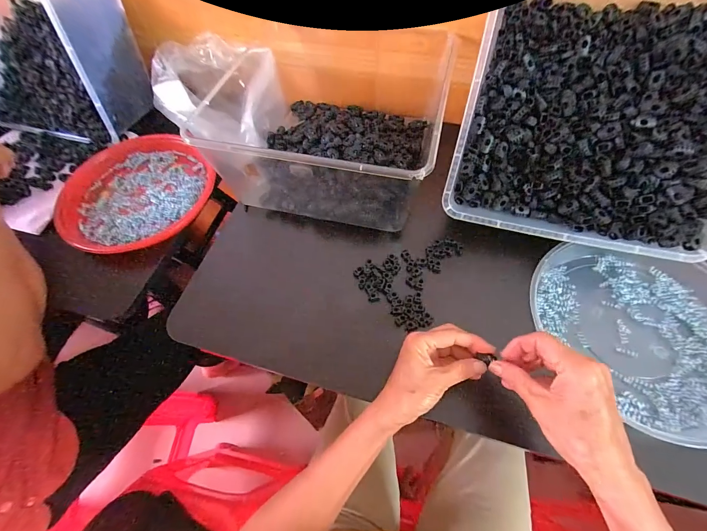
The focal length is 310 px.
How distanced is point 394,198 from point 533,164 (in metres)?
0.18

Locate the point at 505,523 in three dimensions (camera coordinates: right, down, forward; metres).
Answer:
(0.222, 0.375, 0.457)

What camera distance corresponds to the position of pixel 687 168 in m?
0.34

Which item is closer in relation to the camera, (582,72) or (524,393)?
(524,393)

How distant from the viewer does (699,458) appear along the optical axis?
458mm

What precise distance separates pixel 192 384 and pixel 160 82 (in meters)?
0.89

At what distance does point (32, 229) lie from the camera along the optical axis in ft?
1.70

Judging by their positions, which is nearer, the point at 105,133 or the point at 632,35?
the point at 632,35

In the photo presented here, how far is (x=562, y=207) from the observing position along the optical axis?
39.3 cm

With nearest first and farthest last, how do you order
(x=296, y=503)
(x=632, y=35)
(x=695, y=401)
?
1. (x=296, y=503)
2. (x=695, y=401)
3. (x=632, y=35)

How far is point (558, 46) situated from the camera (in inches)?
15.59

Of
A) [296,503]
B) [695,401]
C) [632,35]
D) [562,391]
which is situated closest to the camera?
[562,391]

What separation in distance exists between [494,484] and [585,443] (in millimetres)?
327

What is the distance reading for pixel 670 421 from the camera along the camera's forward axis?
31.9 cm

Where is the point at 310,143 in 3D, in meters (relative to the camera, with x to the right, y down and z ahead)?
(-0.067, -0.189, 0.486)

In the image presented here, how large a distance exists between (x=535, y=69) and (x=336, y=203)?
0.31 meters

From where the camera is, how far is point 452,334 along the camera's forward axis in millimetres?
316

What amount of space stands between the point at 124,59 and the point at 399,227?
0.58 m

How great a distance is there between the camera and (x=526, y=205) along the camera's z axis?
15.90 inches

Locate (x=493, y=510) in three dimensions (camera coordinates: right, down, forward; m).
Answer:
(0.207, 0.362, 0.464)

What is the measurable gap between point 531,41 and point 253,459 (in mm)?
1151

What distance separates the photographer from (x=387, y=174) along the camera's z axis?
0.33 meters
